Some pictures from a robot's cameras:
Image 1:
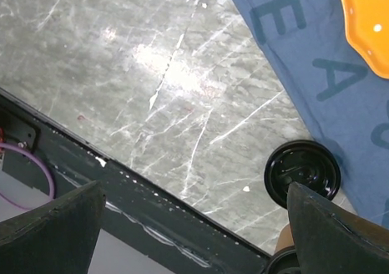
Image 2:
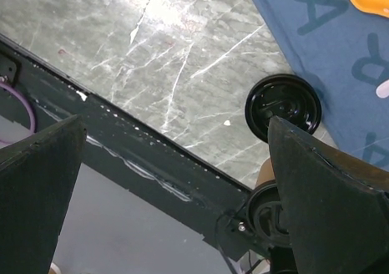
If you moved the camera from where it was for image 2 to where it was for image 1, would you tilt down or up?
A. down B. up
B. up
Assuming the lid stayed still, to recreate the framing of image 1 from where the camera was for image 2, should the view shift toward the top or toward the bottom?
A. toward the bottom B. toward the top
B. toward the top
